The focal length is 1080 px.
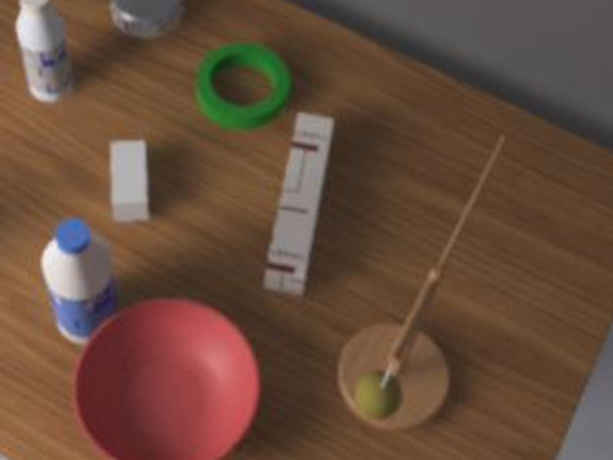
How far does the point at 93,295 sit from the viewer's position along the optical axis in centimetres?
98.8

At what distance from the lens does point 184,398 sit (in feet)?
3.46

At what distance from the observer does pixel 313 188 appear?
3.719 ft

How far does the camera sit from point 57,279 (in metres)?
0.97

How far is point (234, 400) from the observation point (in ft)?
3.42

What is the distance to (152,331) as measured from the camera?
1.07 meters

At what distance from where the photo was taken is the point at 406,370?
107.7 cm

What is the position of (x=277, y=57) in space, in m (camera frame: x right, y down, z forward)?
(-0.034, -0.199, 1.237)

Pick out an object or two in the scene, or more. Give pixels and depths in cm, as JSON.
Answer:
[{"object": "bottle", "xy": [43, 45], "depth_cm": 112.2}, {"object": "bowl", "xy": [166, 388], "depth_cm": 105.7}]

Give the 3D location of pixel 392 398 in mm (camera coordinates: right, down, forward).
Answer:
(70, 137, 890)

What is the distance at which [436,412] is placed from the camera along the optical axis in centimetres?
106.1
